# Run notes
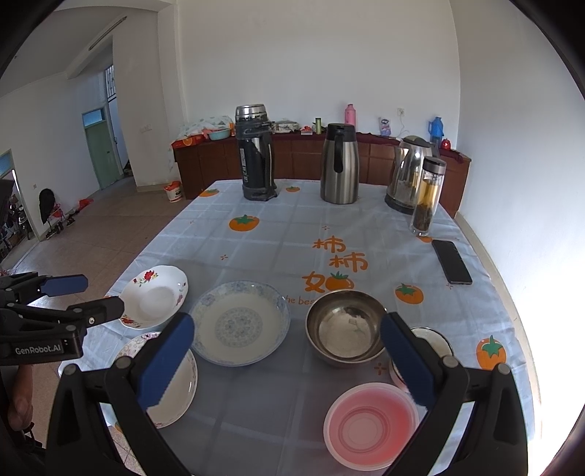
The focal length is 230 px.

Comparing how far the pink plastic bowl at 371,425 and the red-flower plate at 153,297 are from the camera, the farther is the red-flower plate.
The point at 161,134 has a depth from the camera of 111 inches.
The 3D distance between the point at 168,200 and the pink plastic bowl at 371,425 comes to 141 inches.
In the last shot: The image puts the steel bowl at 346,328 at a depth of 13 inches.
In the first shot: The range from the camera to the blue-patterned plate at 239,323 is 15 inches.
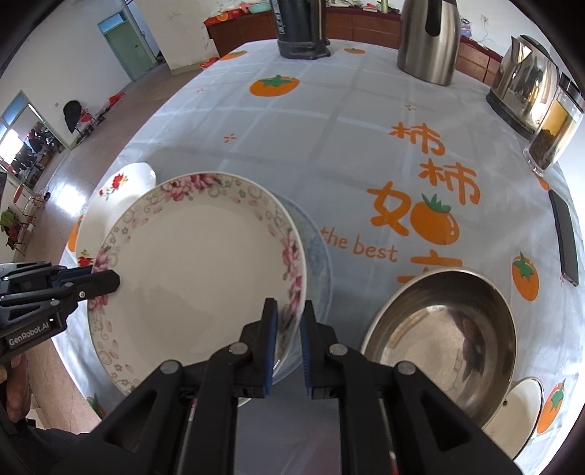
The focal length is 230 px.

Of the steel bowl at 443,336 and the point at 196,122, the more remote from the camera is the point at 196,122.
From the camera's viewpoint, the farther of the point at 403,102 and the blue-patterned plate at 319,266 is the point at 403,102.
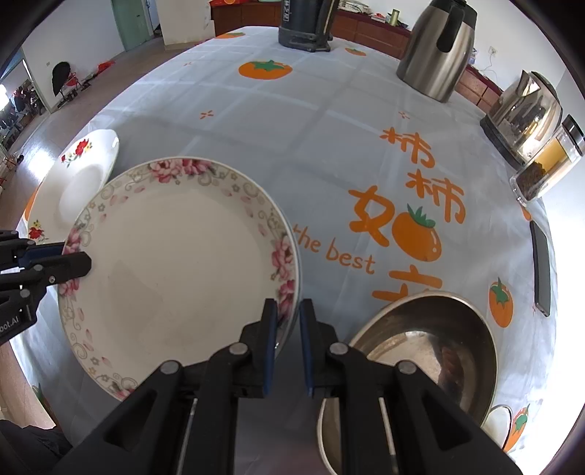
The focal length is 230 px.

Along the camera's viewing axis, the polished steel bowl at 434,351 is 5 inches out.
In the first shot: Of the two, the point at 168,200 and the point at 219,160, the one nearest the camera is the point at 219,160.
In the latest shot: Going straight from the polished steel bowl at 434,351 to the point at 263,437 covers 5 inches.
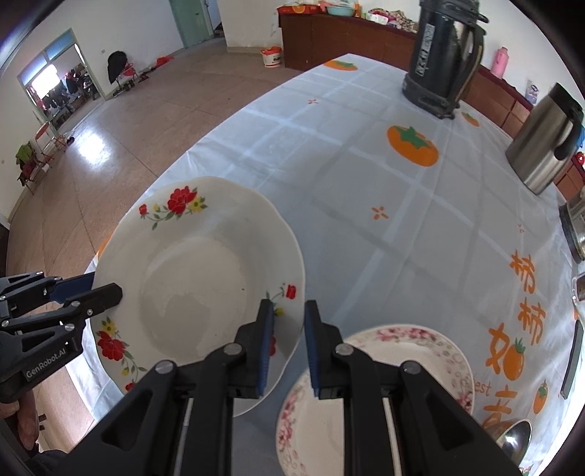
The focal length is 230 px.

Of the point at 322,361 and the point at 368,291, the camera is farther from the point at 368,291.
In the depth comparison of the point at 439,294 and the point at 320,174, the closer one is the point at 439,294.
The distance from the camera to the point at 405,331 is 6 inches.
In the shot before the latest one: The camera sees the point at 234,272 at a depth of 6 inches.
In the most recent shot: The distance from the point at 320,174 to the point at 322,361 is 9 inches.
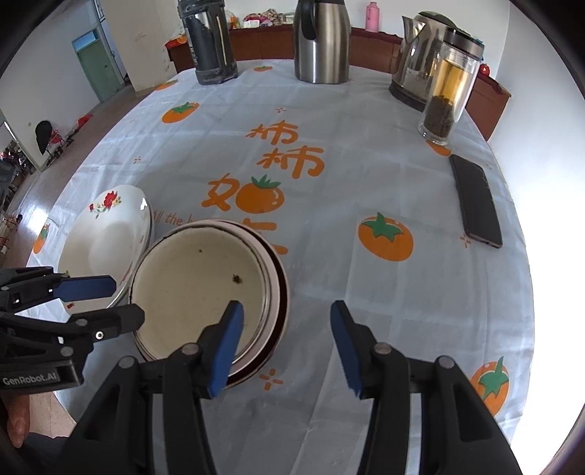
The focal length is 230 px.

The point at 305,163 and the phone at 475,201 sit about 10 inches from each other.
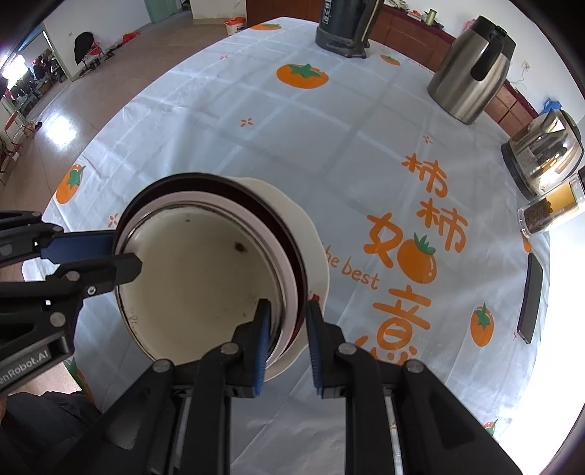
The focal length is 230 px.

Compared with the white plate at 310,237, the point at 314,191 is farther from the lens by 2 inches.
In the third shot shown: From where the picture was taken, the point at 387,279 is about 7 inches away.
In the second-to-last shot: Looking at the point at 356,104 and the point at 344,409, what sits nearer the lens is the point at 344,409.
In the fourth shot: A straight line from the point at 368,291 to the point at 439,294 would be 3 inches long.
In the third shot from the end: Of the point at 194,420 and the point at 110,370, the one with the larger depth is the point at 110,370.
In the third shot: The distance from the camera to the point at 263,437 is 5 inches.
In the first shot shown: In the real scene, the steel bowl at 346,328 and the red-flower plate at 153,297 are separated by 16 inches, point to point.
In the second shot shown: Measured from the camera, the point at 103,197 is 10 inches away.
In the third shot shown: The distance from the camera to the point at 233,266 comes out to 6 inches.
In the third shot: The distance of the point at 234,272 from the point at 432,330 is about 5 inches.
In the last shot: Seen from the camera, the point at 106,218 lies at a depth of 9 inches.
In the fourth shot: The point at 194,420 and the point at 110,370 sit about 5 inches from each other.
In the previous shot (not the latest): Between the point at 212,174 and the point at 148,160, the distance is 6 inches.
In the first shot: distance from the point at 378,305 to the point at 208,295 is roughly 12 inches
